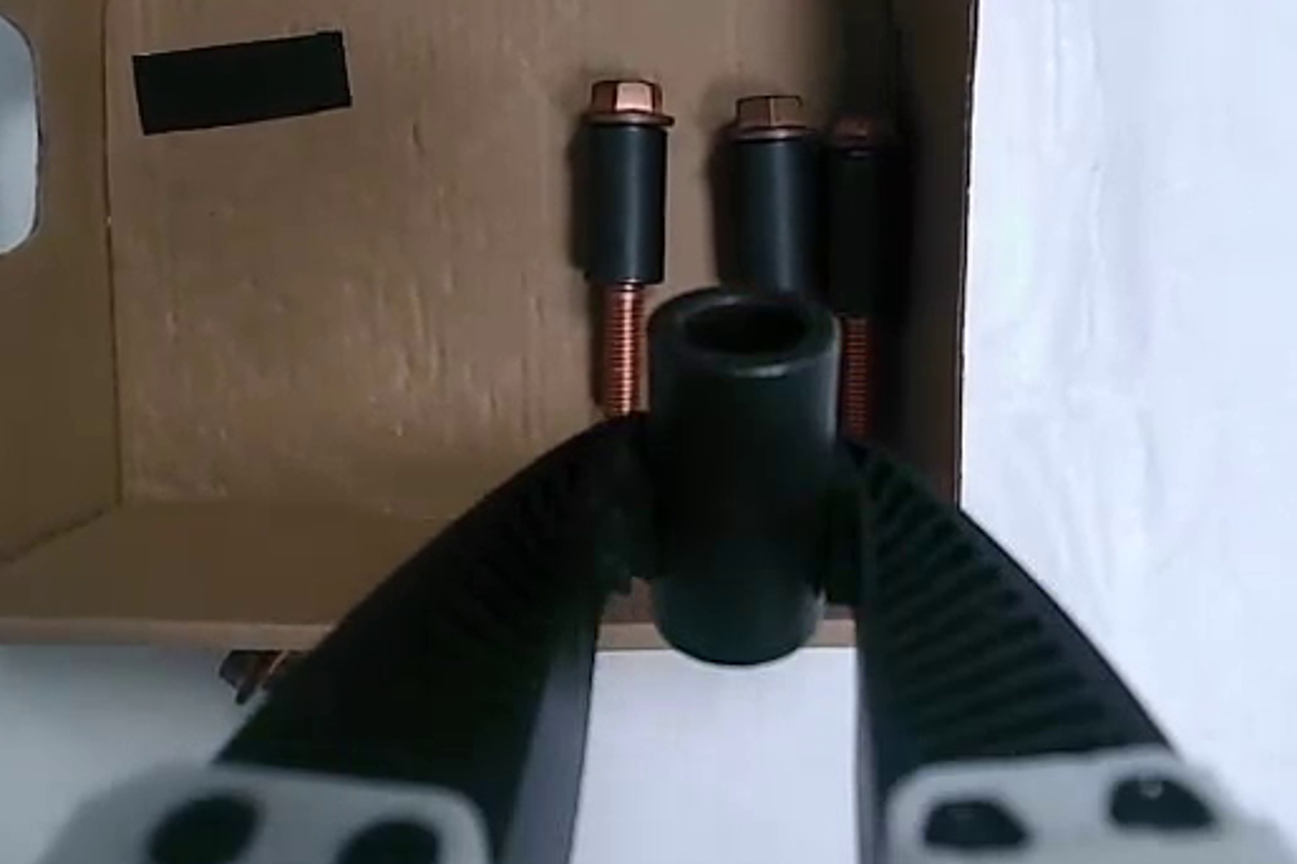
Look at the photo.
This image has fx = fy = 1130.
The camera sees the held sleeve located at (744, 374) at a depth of 12 cm.
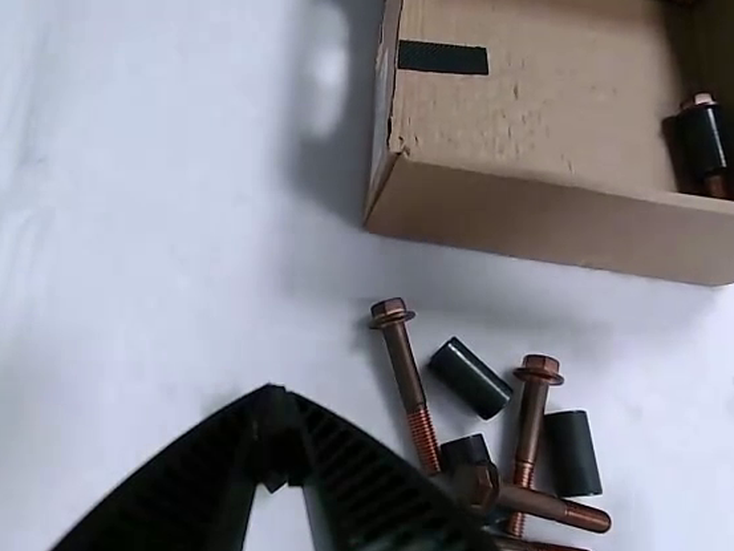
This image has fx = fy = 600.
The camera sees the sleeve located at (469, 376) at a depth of 25 cm.
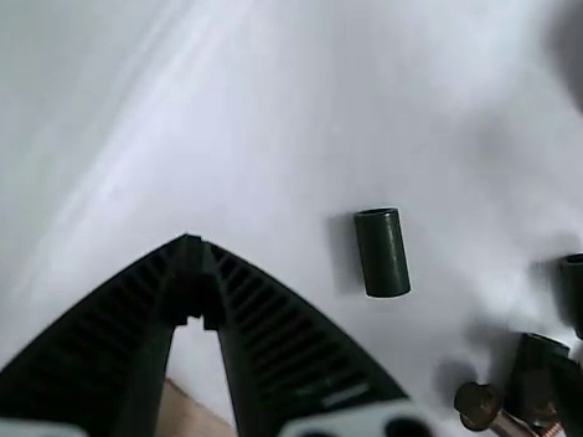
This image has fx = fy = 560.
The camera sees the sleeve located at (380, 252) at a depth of 22 cm.
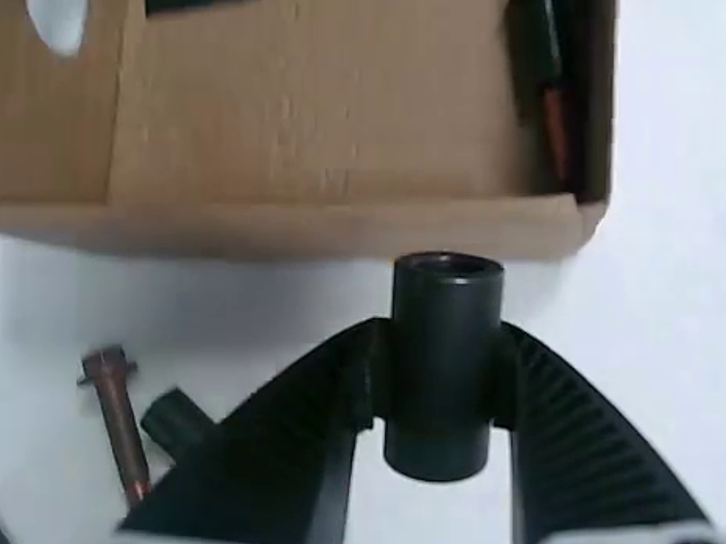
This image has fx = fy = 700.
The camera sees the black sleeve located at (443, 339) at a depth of 13 cm.
